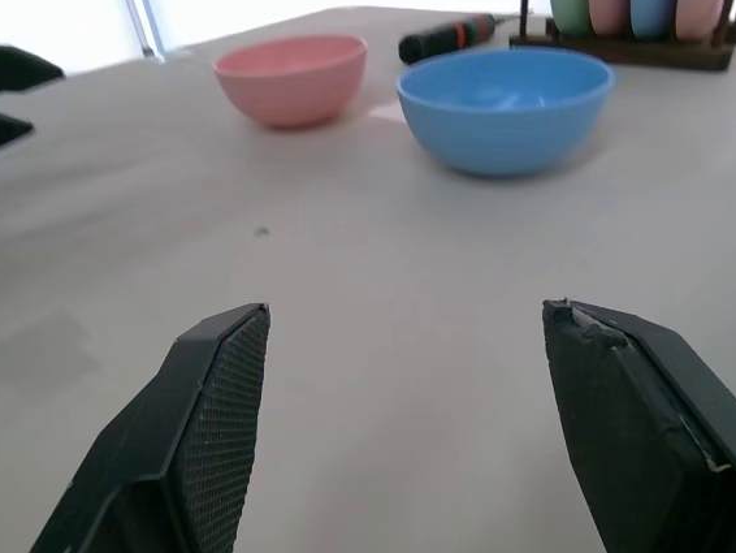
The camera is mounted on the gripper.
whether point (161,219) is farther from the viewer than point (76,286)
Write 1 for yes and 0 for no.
1

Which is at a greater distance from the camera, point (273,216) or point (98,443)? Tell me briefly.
Farther: point (273,216)

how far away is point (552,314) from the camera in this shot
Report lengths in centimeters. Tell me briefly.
Maybe 9.6 centimetres.

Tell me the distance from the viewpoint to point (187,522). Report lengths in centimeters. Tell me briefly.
Around 6.1 centimetres.

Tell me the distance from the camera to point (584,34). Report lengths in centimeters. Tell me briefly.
Estimated at 52.3 centimetres.

